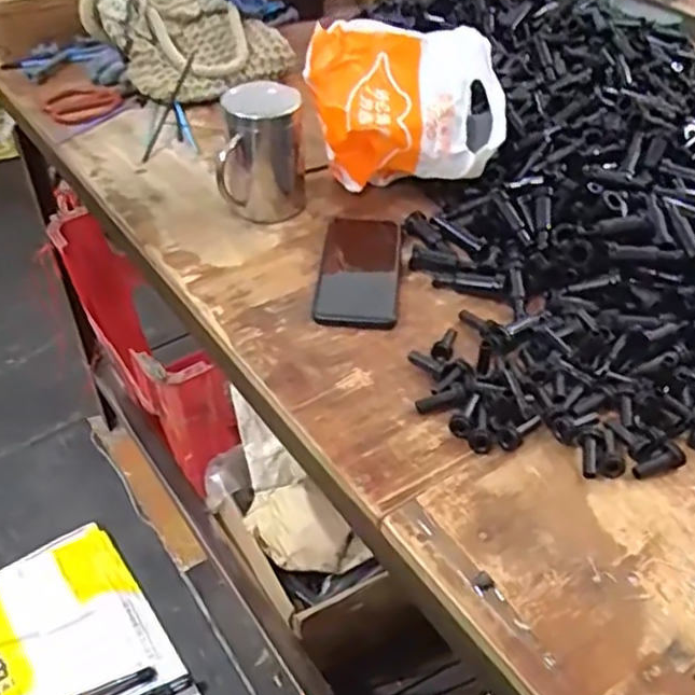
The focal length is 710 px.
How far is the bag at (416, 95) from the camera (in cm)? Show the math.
Edge pixels: (312, 102), (505, 102)
Physical size ≈ 20.3 cm
Size in the image = 505 - 312 = 193 px
Depth = focal length × physical size / size in the image = 710 × 20.3 / 193 = 74.7 cm
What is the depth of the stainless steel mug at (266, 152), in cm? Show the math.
Edge pixels: (257, 80), (262, 224)
Physical size ≈ 14.7 cm
Size in the image = √((262 - 257)² + (224 - 80)²) = 144 px
Depth = focal length × physical size / size in the image = 710 × 14.7 / 144 = 72.5 cm
